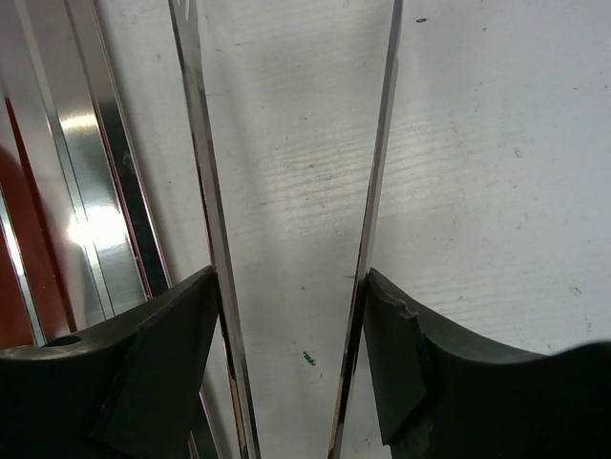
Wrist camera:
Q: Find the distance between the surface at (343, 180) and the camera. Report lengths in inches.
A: 6.9 inches
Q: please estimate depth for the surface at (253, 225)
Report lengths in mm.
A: 183 millimetres
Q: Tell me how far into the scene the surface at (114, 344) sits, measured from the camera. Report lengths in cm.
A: 7.3 centimetres
